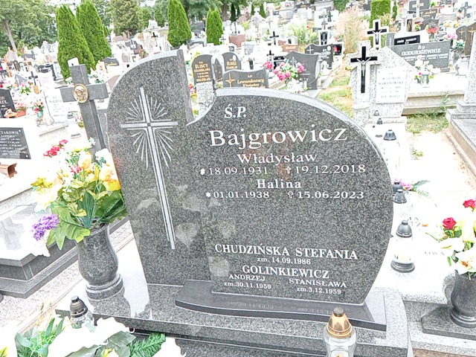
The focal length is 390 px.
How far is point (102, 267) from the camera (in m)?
1.327
